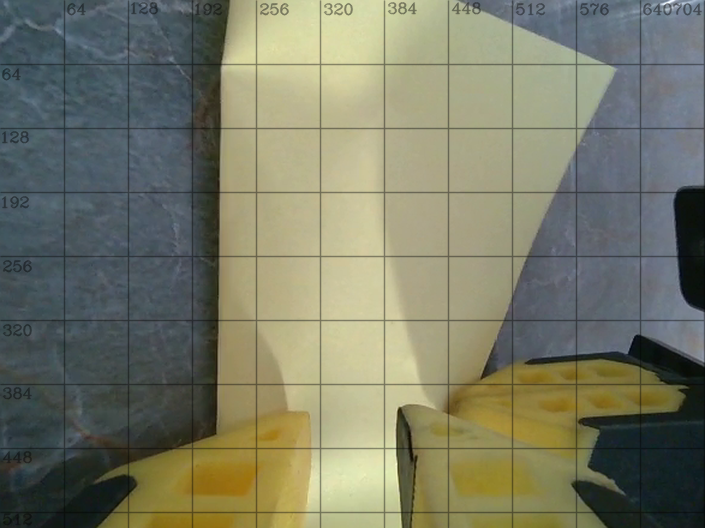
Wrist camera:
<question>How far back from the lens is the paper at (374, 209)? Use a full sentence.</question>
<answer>Along the camera's viewing axis, the paper at (374, 209) is 11.2 centimetres out.</answer>
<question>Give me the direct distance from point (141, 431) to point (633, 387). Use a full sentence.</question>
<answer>A straight line from point (141, 431) to point (633, 387) would be 13.4 centimetres long.</answer>
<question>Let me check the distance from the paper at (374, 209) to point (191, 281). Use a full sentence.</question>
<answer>From the paper at (374, 209) to point (191, 281) it is 4.8 centimetres.</answer>
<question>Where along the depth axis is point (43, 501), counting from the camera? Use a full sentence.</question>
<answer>Looking through the camera, point (43, 501) is about 6.7 centimetres away.</answer>
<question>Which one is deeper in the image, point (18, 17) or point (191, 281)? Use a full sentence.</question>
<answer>Of point (191, 281) and point (18, 17), the one farther from the camera is point (191, 281).</answer>
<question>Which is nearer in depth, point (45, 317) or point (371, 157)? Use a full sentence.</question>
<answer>Depth-wise, of point (45, 317) and point (371, 157), the nearer is point (45, 317).</answer>
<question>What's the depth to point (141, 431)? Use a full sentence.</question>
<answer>The camera depth at point (141, 431) is 7.7 centimetres.</answer>
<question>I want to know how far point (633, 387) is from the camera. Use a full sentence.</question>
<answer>Along the camera's viewing axis, point (633, 387) is 14.0 centimetres out.</answer>
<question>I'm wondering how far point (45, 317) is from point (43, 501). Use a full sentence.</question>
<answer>Point (45, 317) lies at a distance from point (43, 501) of about 2.7 centimetres.</answer>
